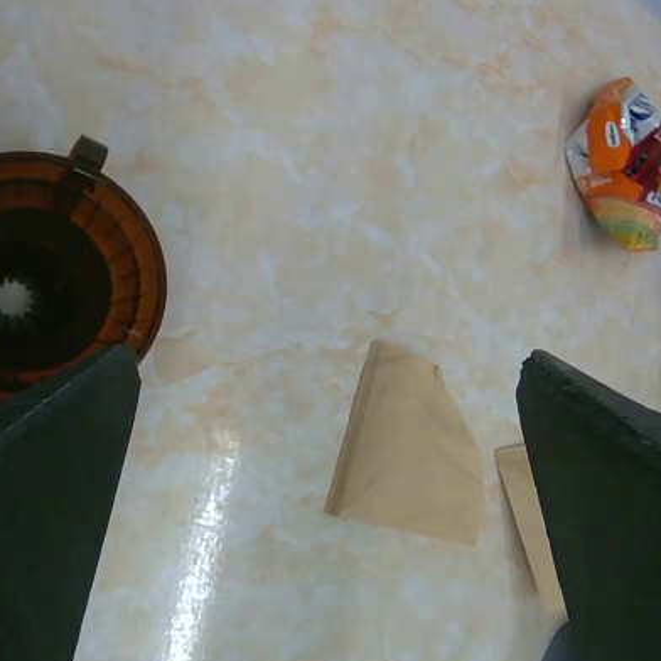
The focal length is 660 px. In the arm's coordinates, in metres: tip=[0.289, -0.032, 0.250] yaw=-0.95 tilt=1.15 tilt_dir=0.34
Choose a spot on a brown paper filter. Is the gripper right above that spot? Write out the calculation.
Brown paper filter: pixel (408, 466)
Spot straight below the gripper: (92, 395)
Gap right in the picture ≈ 0.199 m
Gap up in the picture ≈ -0.041 m
Picture right, in the arm's axes = (cos(yaw), sin(yaw)) = (cos(-0.95), sin(-0.95)) = (0.582, -0.813)
Picture up, in the arm's axes = (-sin(yaw), cos(yaw)) = (0.813, 0.582)
Move = gap right * picture right + gap up * picture up = 0.199 * (0.582, -0.813) + (-0.041) * (0.813, 0.582) = (0.082, -0.186) m
Goal = tip + move = (0.289, -0.032) + (0.082, -0.186) = (0.371, -0.218) m
Distance to move = sqrt(0.082^2 + (-0.186)^2) = 0.203 m
Lined up (within 0.02 m)? 0.203 >= 0.02, so no
